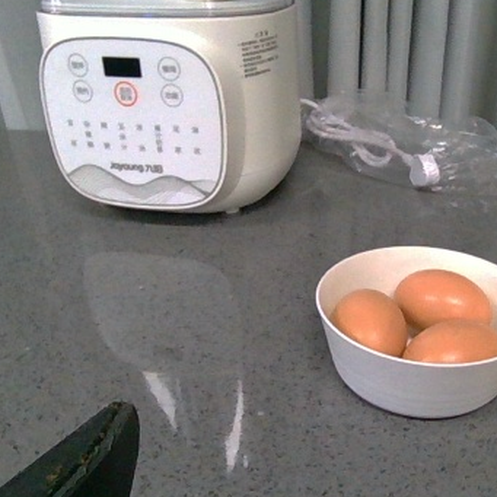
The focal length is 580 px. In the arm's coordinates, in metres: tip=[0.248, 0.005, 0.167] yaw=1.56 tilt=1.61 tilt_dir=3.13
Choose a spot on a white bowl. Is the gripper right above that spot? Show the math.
White bowl: pixel (432, 376)
Spot straight below the gripper: below the image
Gap right in the image ≈ 0.043 m
Gap up in the image ≈ 0.142 m
Image right, in the arm's axes = (cos(yaw), sin(yaw)) = (cos(1.56), sin(1.56)) = (0.011, 1.000)
Image up, in the arm's axes = (-sin(yaw), cos(yaw)) = (-1.000, 0.011)
Move = gap right × image right + gap up × image up = 0.043 × (0.011, 1.000) + 0.142 × (-1.000, 0.011) = (-0.142, 0.045) m
Target = tip + move = (0.248, 0.005) + (-0.142, 0.045) = (0.106, 0.050) m
Length of the move = √((-0.142)² + 0.045²) = 0.149 m
Lined up (within 0.02 m)? 0.149 ≥ 0.02, so no
